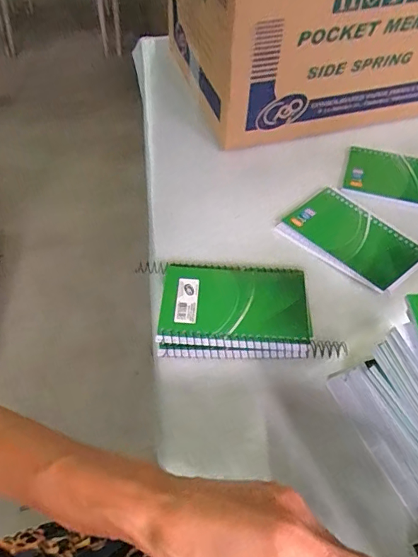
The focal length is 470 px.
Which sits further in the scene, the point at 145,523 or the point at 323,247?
the point at 323,247

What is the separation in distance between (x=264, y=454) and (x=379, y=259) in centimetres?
23.8

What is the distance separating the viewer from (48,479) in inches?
10.05

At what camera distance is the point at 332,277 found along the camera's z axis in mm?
472

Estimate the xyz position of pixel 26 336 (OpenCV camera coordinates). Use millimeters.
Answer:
(-612, 195, 1524)

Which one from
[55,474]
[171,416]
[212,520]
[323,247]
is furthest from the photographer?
[323,247]

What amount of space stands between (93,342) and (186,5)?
3.408ft

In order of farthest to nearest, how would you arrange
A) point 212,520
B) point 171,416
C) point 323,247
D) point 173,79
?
point 173,79 → point 323,247 → point 171,416 → point 212,520

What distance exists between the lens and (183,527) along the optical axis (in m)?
0.230

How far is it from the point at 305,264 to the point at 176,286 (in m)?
0.137

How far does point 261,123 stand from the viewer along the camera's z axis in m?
0.569

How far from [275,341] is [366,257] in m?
0.157

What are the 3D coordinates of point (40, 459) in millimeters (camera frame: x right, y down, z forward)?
(-98, 104, 259)

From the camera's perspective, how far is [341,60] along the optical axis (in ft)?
1.786

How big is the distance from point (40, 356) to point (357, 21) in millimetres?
1280

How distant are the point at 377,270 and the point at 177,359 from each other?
224mm

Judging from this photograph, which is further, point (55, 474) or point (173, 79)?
point (173, 79)

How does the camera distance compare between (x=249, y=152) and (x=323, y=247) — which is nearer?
(x=323, y=247)

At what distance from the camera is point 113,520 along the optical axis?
0.241 m

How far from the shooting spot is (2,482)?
26.5 cm

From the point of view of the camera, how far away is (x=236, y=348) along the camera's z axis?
0.398 meters

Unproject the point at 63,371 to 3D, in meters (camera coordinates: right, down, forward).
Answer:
(-0.444, 0.283, 1.389)

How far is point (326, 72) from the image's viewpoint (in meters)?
0.549
